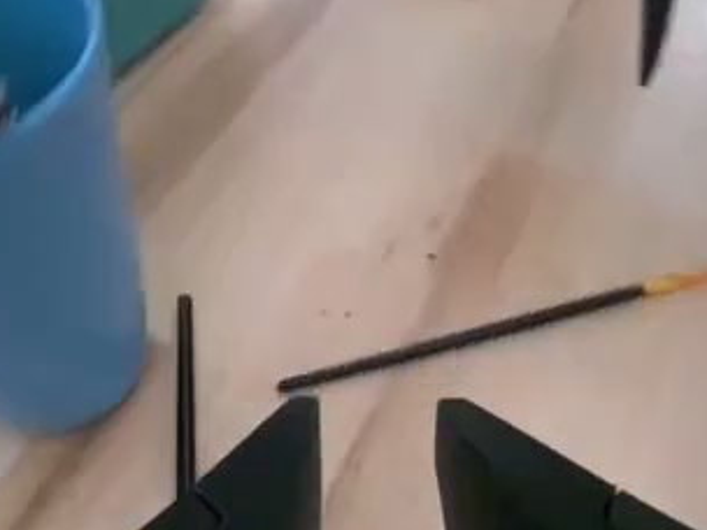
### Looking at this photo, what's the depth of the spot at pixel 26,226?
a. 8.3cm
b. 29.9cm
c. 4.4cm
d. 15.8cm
d

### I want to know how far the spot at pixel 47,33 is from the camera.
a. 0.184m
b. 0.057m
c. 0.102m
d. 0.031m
a

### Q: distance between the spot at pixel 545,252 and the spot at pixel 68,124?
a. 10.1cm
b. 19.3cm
b

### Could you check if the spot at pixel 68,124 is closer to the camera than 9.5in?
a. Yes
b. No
a

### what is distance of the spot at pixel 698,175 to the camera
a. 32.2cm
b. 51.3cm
a

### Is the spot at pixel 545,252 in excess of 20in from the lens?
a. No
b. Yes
a

